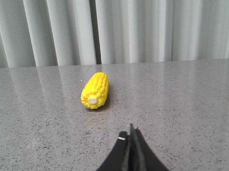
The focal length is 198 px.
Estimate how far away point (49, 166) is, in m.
0.251
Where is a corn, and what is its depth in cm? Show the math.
Position in the image: (95, 91)
Edge pixels: (84, 86), (108, 94)
Size in pixels = sqrt((108 - 84)**2 + (94 - 86)**2) = 25 px
Actual size ~ 5.0 cm
Distance from the camera = focal length * actual size / size in pixels = 198 * 5.0 / 25 = 39.6 cm
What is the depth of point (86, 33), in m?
0.741
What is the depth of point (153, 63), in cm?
75.2
